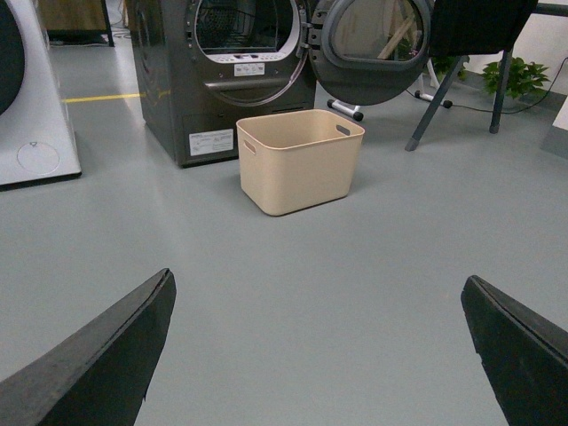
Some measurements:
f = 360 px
> What distance separates the point at (x=487, y=347) from the camera?
A) 0.03 m B) 0.05 m C) 0.09 m
C)
> I want to know how far the point at (x=503, y=326) is from the camera.
A) 0.05 m B) 0.13 m C) 0.08 m
C)
> I'd like to know the distance between the point at (x=169, y=35) and the point at (x=487, y=347).
A) 1.31 m B) 2.30 m
A)
> Assess if the point at (x=169, y=35) is at a larger distance from the camera than the point at (x=515, y=408).
A) No B) Yes
B)
> Tell me: the point at (x=192, y=152) or the point at (x=39, y=374), which is nearer the camera?
A) the point at (x=192, y=152) B) the point at (x=39, y=374)
B)
